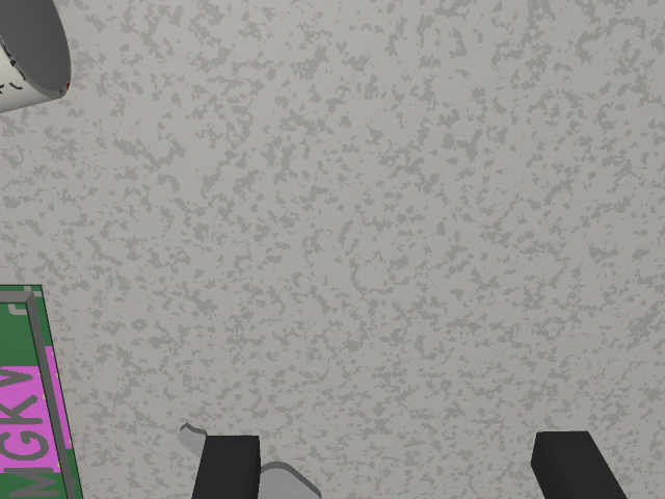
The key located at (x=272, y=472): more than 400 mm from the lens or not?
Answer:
No.
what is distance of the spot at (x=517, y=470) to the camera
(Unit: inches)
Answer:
7.8 in.
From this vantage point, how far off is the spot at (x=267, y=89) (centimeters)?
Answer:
14.2 cm.
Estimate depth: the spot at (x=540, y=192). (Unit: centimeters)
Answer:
15.6 cm.
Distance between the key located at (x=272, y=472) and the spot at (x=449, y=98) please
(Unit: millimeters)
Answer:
126 mm.
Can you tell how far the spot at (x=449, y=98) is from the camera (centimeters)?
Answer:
14.5 cm.
